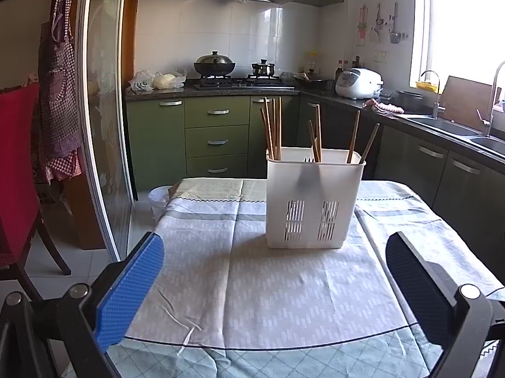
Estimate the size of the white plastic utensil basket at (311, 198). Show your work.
Physical size ≈ 13.5 cm
Edge pixels: (266, 197), (355, 199)
Size in the image = √((355 - 266)² + (199 - 197)²) = 89 px
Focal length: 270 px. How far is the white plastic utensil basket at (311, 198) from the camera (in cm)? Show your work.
Depth = focal length × physical size / size in the image = 270 × 13.5 / 89 = 41.0 cm
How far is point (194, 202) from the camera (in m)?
0.548
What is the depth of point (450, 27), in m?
1.356
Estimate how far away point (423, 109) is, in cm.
150.8
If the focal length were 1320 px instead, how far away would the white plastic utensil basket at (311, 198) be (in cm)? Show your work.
Depth = focal length × physical size / size in the image = 1320 × 13.5 / 89 = 200.2 cm
